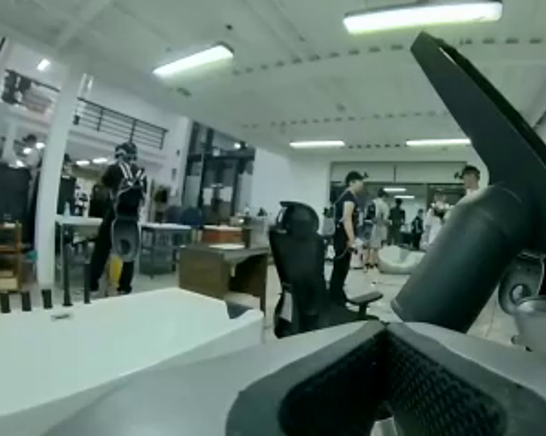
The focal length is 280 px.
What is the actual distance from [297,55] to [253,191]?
2.870 metres

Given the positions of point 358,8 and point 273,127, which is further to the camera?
point 273,127

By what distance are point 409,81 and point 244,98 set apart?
8.454 ft

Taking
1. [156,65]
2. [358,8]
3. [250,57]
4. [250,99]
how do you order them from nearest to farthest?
1. [358,8]
2. [250,57]
3. [156,65]
4. [250,99]

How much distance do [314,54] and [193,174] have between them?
3580mm

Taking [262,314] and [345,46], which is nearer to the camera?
[262,314]

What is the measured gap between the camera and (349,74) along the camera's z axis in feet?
9.388

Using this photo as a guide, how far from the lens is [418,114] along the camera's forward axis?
3.818 m

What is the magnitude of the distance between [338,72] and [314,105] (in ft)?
4.417

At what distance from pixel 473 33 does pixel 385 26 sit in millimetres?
1009

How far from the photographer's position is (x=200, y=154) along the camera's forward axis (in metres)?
5.581

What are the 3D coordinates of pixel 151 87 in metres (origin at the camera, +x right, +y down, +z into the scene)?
(-2.022, -1.957, 4.256)

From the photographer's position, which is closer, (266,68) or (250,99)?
(266,68)

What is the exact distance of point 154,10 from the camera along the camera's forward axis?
243.3cm

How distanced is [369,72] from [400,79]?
21.40 inches

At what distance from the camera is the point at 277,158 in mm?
5205

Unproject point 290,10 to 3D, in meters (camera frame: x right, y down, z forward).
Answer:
(0.027, -1.857, 2.161)

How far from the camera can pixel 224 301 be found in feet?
5.398

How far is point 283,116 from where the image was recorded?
4.826 m

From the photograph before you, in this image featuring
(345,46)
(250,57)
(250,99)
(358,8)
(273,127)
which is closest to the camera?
(358,8)

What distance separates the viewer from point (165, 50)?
126.25 inches

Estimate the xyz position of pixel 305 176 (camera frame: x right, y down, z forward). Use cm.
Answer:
(56.2, -74.9, 506.6)

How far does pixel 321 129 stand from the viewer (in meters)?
4.794
